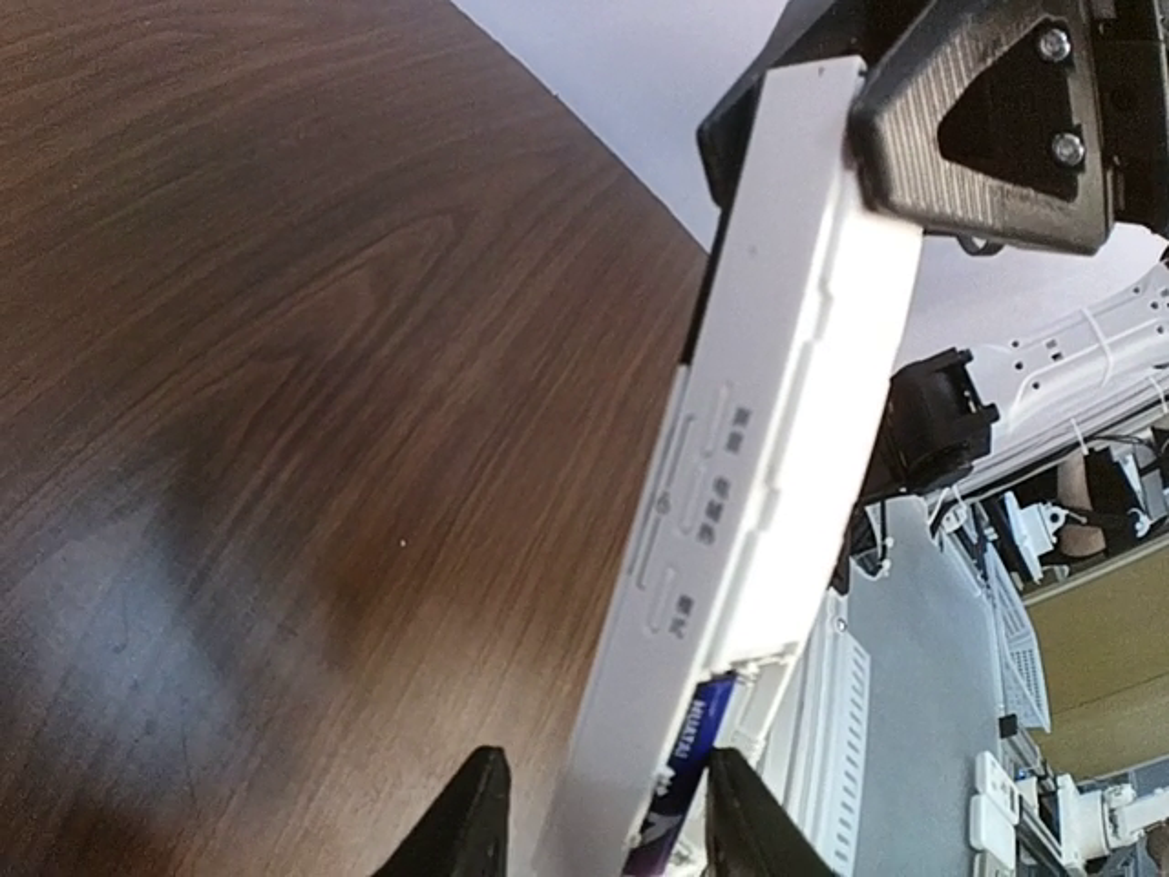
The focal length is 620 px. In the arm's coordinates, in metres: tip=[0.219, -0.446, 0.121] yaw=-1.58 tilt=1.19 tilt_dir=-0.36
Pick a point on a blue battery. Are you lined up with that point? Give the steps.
Blue battery: pixel (667, 812)
Going straight down, the gripper lands at: (607, 776)
Offset right in the image ≈ 0.005 m
Offset up in the image ≈ -0.006 m
Image right, in the arm's axes = (cos(yaw), sin(yaw)) = (cos(-1.58), sin(-1.58)) = (-0.009, -1.000)
Image up, in the arm's axes = (-sin(yaw), cos(yaw)) = (1.000, -0.009)
Move = offset right · image right + offset up · image up = 0.005 · (-0.009, -1.000) + (-0.006) · (1.000, -0.009) = (-0.006, -0.005) m
Goal = tip + move = (0.219, -0.446) + (-0.006, -0.005) = (0.213, -0.451) m
Distance to move = √((-0.006)² + (-0.005)²) = 0.008 m
Lined up (within 0.02 m)? 0.008 < 0.02, so yes
